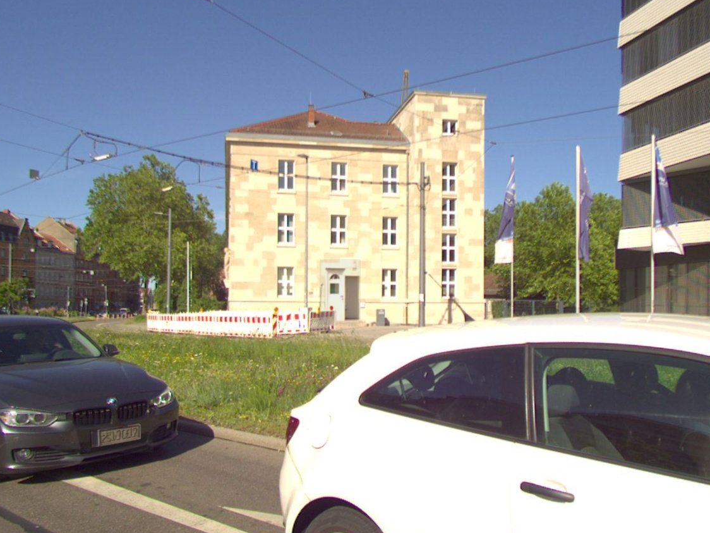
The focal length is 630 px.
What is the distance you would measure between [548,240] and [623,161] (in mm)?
30406

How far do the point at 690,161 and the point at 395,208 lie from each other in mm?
18413

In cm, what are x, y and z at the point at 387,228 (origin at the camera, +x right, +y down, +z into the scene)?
(219, -251, 4386)

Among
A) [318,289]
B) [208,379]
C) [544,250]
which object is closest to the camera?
[208,379]

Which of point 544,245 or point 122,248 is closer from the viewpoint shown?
point 122,248

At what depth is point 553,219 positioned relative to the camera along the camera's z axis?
70.1 metres

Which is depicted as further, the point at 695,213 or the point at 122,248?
the point at 122,248

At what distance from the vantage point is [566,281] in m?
63.7

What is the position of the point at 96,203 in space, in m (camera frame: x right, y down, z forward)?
(-26.60, -6.25, 64.19)

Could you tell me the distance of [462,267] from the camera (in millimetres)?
42948

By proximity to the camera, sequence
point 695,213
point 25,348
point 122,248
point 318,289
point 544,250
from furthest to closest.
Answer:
point 544,250 → point 122,248 → point 318,289 → point 695,213 → point 25,348

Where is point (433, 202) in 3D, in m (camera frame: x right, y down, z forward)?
(5.23, -4.18, 42.80)

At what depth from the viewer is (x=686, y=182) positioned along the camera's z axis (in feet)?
109

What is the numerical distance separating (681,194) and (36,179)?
3010cm

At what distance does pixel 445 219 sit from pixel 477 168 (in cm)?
408

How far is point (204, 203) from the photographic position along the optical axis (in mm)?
69561

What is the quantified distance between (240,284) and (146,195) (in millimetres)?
26263

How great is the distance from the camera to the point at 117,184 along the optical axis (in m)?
68.2

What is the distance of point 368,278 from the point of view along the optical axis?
43.1 m

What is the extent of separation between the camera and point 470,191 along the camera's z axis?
143 feet

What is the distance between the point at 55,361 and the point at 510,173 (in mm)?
21272

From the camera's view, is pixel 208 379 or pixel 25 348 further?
pixel 208 379

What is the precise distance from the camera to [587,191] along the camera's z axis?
23372mm
